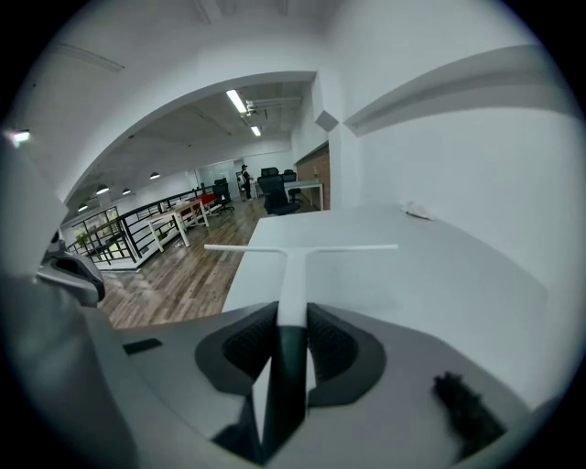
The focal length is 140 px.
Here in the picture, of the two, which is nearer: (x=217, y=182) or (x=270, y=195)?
(x=270, y=195)

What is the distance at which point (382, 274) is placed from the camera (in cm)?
31.4

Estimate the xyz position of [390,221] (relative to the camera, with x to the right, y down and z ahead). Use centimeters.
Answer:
(47.8, -8.2, 61.0)

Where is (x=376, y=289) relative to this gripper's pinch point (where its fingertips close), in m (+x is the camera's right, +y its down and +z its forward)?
(0.192, 0.065, 0.169)

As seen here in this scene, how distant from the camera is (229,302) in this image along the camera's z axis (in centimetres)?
28.9

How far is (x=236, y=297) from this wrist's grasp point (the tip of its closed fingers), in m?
0.254

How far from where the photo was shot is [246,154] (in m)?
5.008

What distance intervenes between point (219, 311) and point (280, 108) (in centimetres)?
531.4

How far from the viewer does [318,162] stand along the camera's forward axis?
2.851 meters

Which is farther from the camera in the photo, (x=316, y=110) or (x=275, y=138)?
(x=275, y=138)

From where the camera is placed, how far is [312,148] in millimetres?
2599

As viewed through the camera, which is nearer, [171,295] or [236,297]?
[236,297]

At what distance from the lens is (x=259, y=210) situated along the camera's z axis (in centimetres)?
418.0

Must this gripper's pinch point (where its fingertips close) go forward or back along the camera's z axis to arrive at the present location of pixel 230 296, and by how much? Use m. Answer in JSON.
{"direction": "forward", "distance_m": 0.201}

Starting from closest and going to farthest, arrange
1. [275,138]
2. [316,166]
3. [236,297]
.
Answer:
[236,297], [316,166], [275,138]

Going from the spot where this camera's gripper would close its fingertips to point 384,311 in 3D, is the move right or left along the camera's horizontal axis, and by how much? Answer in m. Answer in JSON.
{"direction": "right", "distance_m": 0.181}

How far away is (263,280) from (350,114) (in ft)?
5.008

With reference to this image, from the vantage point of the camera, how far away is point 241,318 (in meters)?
0.079

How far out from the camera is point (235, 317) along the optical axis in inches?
3.08

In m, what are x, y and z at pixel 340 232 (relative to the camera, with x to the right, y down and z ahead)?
(0.189, -0.023, 0.560)

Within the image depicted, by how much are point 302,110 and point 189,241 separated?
164.57 inches

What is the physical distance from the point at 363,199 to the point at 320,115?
1.068 meters

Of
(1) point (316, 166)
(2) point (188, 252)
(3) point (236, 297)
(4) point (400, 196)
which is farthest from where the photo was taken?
(1) point (316, 166)

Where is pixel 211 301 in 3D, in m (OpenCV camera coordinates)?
(-0.826, 0.634, 1.178)

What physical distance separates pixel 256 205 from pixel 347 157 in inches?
162.17

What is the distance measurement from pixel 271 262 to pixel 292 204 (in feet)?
6.993

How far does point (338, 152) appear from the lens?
1372 mm
